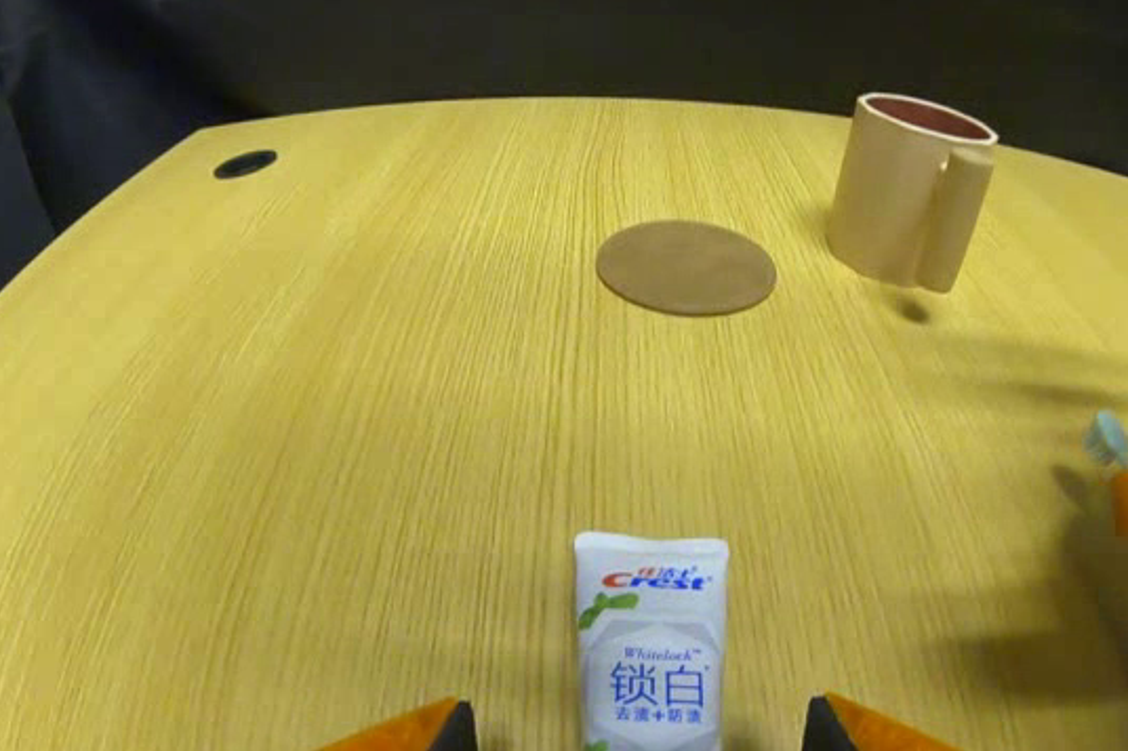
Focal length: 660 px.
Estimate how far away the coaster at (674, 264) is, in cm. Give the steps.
True size: about 8.3 cm
Opposite edges: (596, 268), (773, 268)
Size in pixels = 773 - 596 = 177 px
Depth = focal length * true size / size in pixels = 660 * 8.3 / 177 = 30.9 cm
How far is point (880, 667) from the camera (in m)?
0.173
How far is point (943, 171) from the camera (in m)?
0.250
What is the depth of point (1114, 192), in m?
0.469
